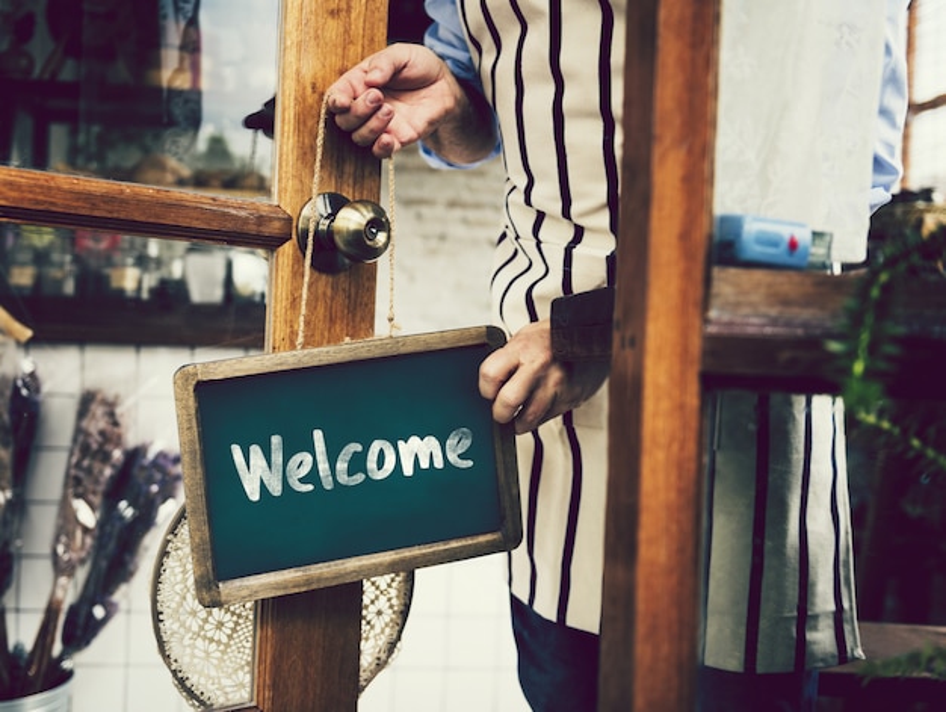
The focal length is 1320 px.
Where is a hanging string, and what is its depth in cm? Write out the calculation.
Pixel: (312, 233)
Opposite edges: (302, 345), (327, 94)
Size in pixels = sqrt((327 - 302)**2 + (345 - 94)**2) = 252 px
Physical size ~ 22.2 cm
Depth = focal length * physical size / size in pixels = 1320 * 22.2 / 252 = 116.3 cm
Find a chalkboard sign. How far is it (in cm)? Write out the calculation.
Pixel: (343, 463)
Opposite edges: (186, 493), (510, 433)
Size in pixels = sqrt((510 - 186)**2 + (493 - 433)**2) = 330 px
Physical size ~ 27.3 cm
Depth = focal length * physical size / size in pixels = 1320 * 27.3 / 330 = 109.2 cm
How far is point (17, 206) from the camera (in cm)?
107.1
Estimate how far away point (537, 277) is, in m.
1.197
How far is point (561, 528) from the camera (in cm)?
119.3
